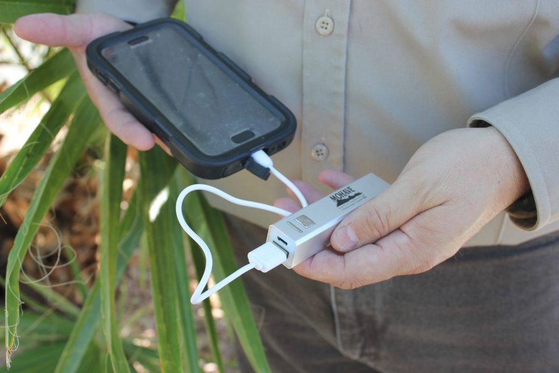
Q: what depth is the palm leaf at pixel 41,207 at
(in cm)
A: 60.0 cm
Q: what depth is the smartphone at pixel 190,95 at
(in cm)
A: 59.4 cm
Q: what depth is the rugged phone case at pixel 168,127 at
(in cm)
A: 56.6 cm
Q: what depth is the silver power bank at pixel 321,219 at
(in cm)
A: 51.5 cm
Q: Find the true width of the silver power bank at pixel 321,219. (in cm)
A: 2.1 cm
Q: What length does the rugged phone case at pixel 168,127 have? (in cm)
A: 14.3 cm
